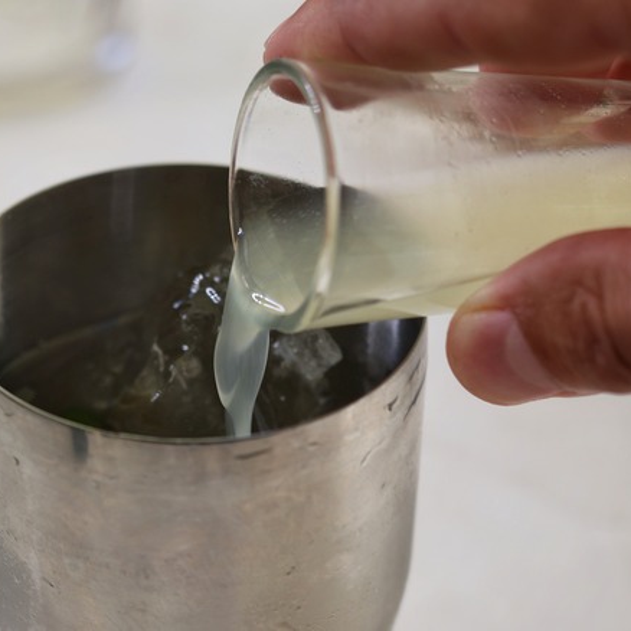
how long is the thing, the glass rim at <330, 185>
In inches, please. approximately 1.7 inches
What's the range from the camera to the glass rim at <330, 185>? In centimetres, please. approximately 34.2 centimetres
